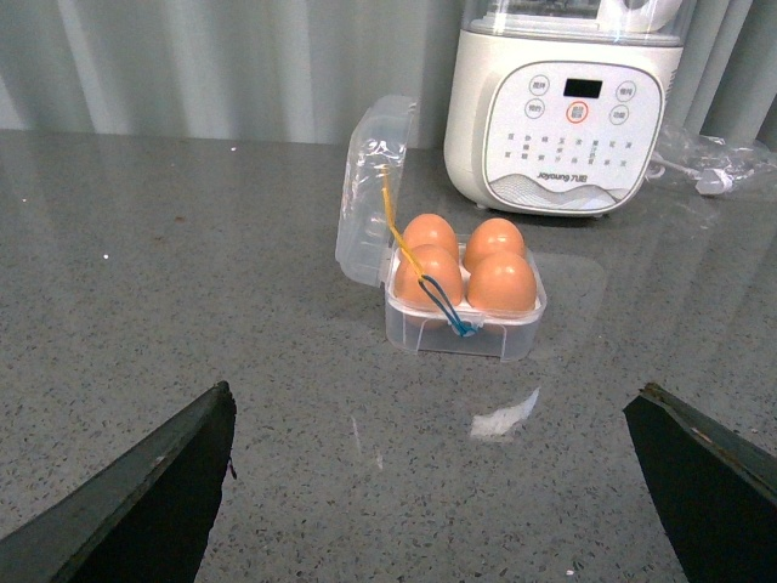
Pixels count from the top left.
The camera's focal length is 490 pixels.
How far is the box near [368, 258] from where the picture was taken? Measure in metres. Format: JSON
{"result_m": 0.289}

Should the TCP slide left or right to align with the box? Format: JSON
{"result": "left"}

